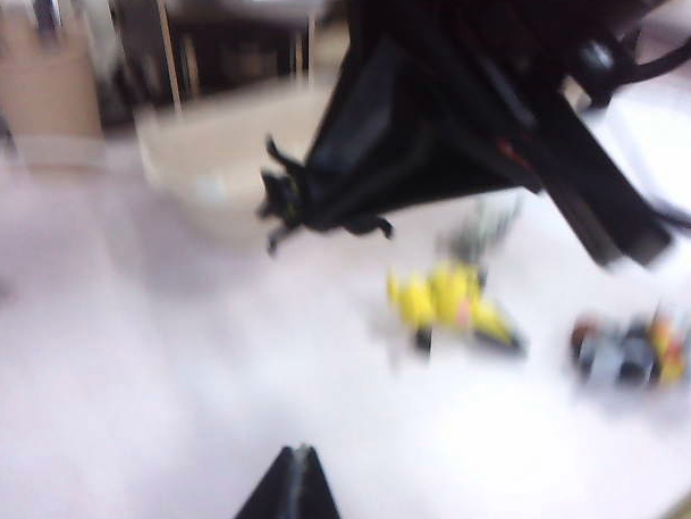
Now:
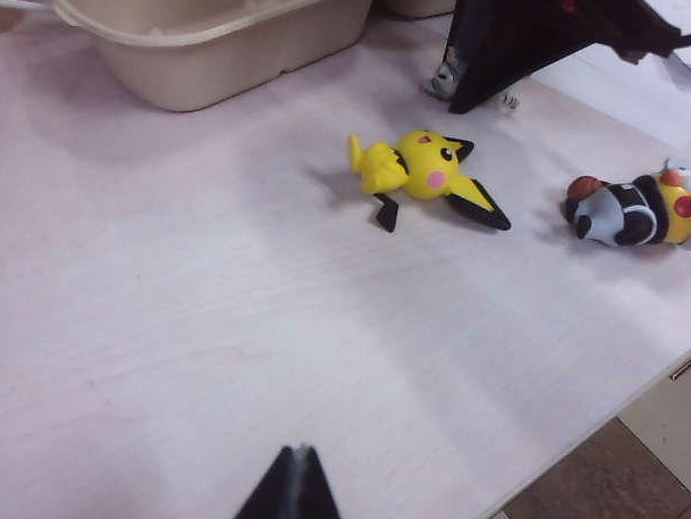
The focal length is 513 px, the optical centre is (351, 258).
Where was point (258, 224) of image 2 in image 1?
[313, 349]
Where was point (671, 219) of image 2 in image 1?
[662, 365]
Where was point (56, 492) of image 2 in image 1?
out of view
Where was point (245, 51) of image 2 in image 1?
hidden
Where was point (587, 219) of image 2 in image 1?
[590, 361]
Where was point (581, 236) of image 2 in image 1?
[586, 376]
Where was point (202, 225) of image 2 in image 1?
[268, 348]
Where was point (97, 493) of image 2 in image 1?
out of view
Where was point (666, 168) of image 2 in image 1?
[657, 319]
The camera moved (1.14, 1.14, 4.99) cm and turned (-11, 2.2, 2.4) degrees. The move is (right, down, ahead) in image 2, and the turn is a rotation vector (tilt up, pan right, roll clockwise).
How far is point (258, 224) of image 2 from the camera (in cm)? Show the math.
Same point in image 1: (313, 349)
Lens distortion: small
With the camera's turn undone = (313, 349) rotated by (11, -2.2, -2.4) degrees = (296, 252)
Shift in x = 296 − 258 = 38 px
Pixels from centre = 296 − 351 = -55 px
Depth = (focal length × move right − pixels from centre × move ahead) ÷ shift = (513 × 1.14 − (-55) × 4.99) ÷ 38 = (584.82 − (-274.45)) ÷ 38 = 859.27 ÷ 38 = 22.6 cm
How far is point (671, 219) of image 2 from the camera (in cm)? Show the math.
Same point in image 1: (662, 365)
Lens distortion: small
With the camera's turn undone = (662, 365) rotated by (11, -2.2, -2.4) degrees = (632, 252)
Shift in x = 632 − 671 = -39 px
Pixels from centre = 632 − 351 = 281 px
Depth = (focal length × move right − pixels from centre × move ahead) ÷ shift = (513 × 1.14 − 281 × 4.99) ÷ (-39) = (584.82 − 1402.19) ÷ (-39) = -817.37 ÷ (-39) = 21.0 cm
